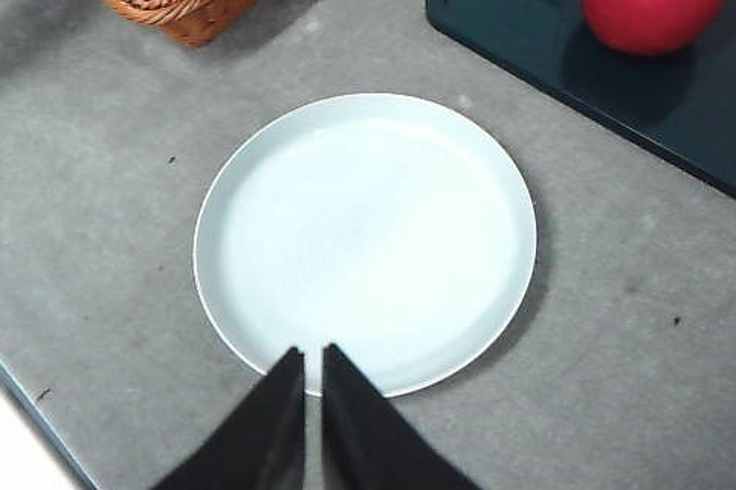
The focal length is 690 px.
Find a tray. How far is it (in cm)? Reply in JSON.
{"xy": [703, 106], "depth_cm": 38.7}
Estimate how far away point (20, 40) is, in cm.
53.0
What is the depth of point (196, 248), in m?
0.387
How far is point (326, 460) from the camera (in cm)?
11.2
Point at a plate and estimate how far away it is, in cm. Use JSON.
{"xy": [367, 226], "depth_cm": 39.0}
